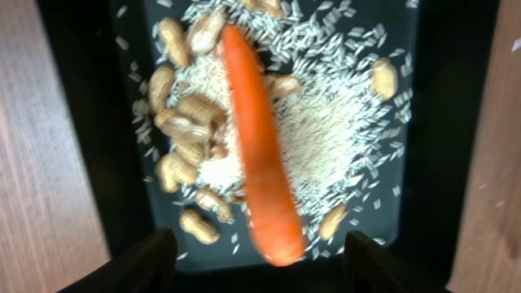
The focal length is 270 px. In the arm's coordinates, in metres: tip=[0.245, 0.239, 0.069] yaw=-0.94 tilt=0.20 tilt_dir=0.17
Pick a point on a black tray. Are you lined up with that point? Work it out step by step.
Black tray: at (453, 47)
Spot straight below the gripper: (253, 201)
Gap right in the picture ≈ 0.102 m
Gap up in the picture ≈ 0.072 m
Picture right, in the arm's axes = (cos(yaw), sin(yaw)) = (cos(-0.94), sin(-0.94)) = (0.590, -0.808)
Picture up, in the arm's axes = (-sin(yaw), cos(yaw)) = (0.808, 0.590)
Move = gap right * picture right + gap up * picture up = 0.102 * (0.590, -0.808) + 0.072 * (0.808, 0.590) = (0.118, -0.040) m
New position = tip + move = (0.245, 0.239) + (0.118, -0.040) = (0.363, 0.199) m
Distance to move = sqrt(0.118^2 + (-0.040)^2) = 0.125 m
Lined up (within 0.02 m)? 0.125 >= 0.02, so no
